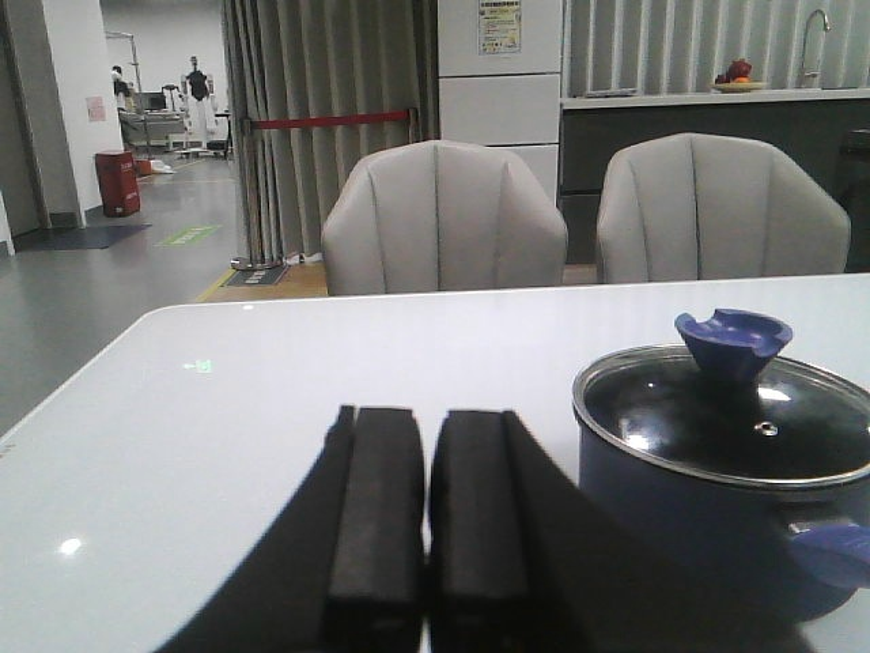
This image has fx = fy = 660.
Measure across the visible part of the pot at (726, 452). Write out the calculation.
True size ≈ 15.4 cm
Opposite edges: (721, 309), (721, 582)
Apparent size = 582 - 309 = 273 px
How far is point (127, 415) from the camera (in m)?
0.599
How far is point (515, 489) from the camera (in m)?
0.090
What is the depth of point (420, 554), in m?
0.082
